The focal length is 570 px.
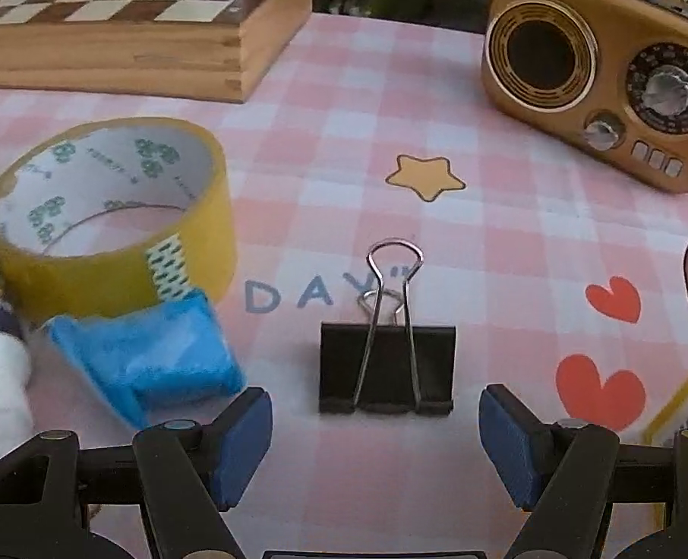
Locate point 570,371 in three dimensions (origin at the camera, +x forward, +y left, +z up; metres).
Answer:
(0.182, -0.077, -0.032)

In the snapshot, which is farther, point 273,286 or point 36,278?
point 273,286

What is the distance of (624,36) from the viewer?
0.716 feet

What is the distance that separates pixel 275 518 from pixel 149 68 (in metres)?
0.24

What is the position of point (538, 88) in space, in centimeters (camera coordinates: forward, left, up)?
(26.2, -9.7, 9.6)

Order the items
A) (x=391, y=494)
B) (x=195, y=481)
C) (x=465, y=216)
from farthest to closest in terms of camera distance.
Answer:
1. (x=465, y=216)
2. (x=391, y=494)
3. (x=195, y=481)

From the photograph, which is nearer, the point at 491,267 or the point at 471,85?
the point at 491,267

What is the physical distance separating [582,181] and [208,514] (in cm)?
24.2

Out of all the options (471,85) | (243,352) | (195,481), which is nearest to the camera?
(195,481)

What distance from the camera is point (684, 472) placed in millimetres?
68

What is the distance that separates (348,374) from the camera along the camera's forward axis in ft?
0.55

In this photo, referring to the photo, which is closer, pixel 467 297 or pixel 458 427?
pixel 458 427

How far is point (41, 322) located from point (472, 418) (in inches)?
5.67

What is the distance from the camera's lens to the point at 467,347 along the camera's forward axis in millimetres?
188

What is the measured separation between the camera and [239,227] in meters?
0.22

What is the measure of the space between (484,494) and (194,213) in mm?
120

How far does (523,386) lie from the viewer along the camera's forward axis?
0.18 m

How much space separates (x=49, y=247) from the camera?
0.696 ft

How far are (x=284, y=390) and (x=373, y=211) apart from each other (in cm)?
9.1

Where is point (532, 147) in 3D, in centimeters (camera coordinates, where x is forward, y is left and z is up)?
(27.2, -9.5, 6.7)

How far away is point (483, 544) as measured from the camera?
14.2cm

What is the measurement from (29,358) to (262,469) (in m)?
0.08

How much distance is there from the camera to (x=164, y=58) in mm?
273
